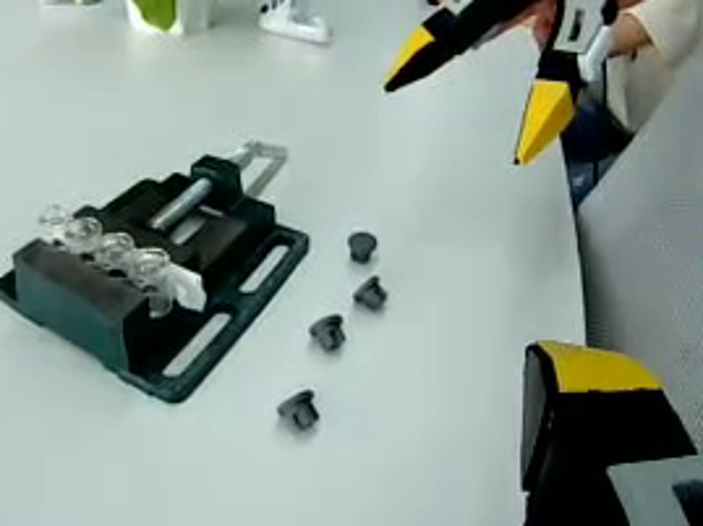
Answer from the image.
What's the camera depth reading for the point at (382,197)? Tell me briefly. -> Maybe 42.6 centimeters.
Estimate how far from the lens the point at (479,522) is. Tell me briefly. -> Roughly 22.8 centimeters from the viewpoint.
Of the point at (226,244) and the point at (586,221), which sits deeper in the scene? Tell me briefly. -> The point at (586,221) is farther.
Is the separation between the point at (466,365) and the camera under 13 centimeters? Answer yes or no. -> no
